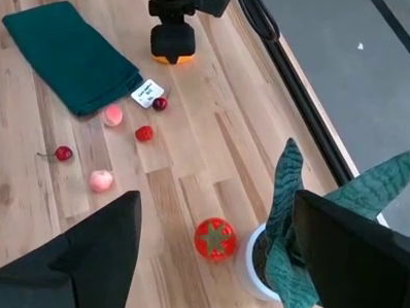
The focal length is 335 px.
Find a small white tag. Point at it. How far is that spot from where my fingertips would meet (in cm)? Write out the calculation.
Where the fingertips would meet: pixel (222, 203), depth: about 10.9 cm
Small white tag: pixel (146, 92), depth: about 55.0 cm
Forward = object depth - fingertip depth = 55.0 - 10.9 = 44.1 cm
Right of the fingertips: about -8.1 cm
Down from the fingertips: about -10.8 cm
Straight-line distance = sqrt(forward^2 + right^2 + down^2) = sqrt(44.1^2 + (-8.1)^2 + (-10.8)^2) = 46.1 cm
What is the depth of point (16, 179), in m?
0.479
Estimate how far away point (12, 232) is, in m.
0.447
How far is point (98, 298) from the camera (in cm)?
7.0
